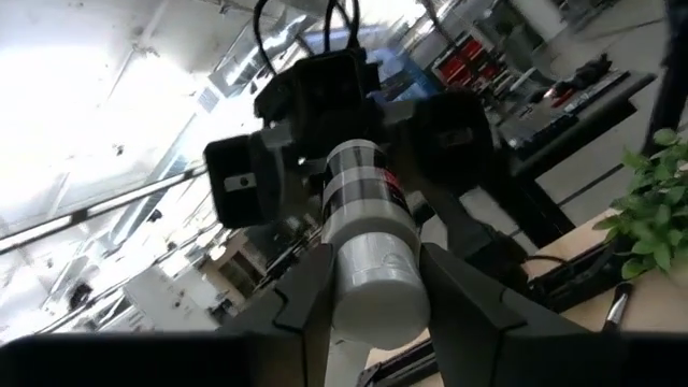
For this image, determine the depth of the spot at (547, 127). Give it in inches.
35.2 in or so.

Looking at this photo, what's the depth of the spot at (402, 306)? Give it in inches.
3.5 in or so.

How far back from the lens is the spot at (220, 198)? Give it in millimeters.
It's 230 mm away.

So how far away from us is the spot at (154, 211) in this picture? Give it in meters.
Close to 4.725 m.

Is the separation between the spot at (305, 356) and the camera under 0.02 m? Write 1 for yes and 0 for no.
0

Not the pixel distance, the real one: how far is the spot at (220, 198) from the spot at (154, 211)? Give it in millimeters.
That's roughly 5170 mm.

